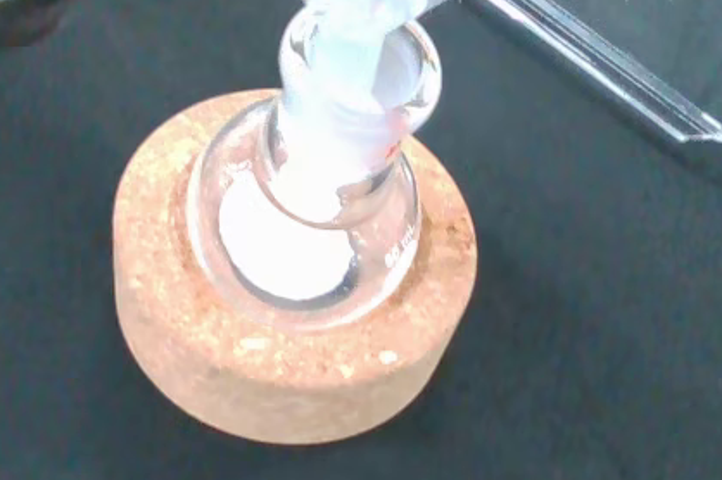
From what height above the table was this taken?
21.5 centimeters
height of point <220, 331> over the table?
2.8 centimeters
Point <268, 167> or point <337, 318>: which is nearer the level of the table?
Point <337, 318>
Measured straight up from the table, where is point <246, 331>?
2.8 centimeters
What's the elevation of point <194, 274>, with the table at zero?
2.9 centimeters
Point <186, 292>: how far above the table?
2.9 centimeters
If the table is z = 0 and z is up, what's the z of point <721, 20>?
0.0 centimeters
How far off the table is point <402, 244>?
3.4 centimeters
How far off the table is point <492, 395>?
0.0 centimeters
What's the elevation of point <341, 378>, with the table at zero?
2.8 centimeters
